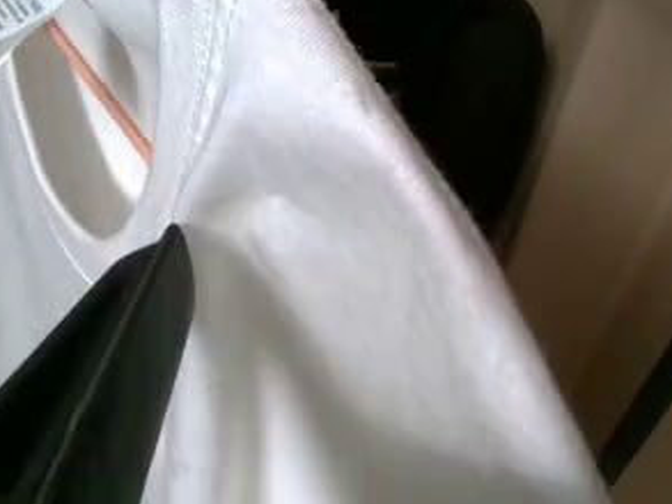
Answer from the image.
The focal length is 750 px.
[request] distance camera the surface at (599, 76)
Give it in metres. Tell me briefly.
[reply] The camera sees the surface at (599, 76) at a depth of 0.669 metres.
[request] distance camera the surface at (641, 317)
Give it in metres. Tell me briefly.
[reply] The camera sees the surface at (641, 317) at a depth of 0.708 metres.
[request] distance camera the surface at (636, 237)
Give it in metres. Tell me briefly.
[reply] The camera sees the surface at (636, 237) at a depth of 0.682 metres.
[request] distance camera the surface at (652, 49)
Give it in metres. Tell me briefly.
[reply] The camera sees the surface at (652, 49) at a depth of 0.609 metres.
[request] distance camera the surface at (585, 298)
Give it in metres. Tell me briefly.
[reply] The camera sees the surface at (585, 298) at a depth of 0.766 metres.
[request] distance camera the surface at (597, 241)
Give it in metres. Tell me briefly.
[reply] The camera sees the surface at (597, 241) at a depth of 0.730 metres.
